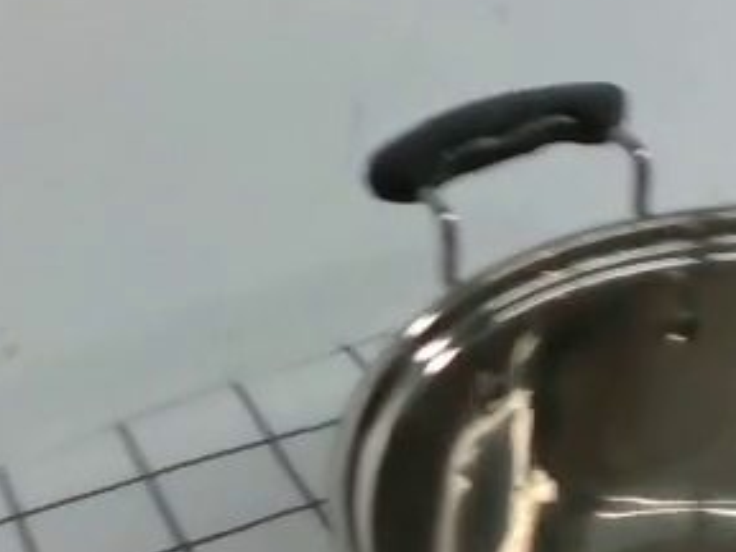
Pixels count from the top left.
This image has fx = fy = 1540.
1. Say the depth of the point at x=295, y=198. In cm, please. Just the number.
55.8
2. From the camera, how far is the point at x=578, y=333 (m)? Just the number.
0.440
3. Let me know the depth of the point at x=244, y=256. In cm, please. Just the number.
55.4
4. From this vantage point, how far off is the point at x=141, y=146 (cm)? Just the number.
51.0
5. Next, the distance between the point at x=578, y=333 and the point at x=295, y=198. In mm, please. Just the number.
152
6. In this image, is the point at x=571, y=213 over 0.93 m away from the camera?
No.
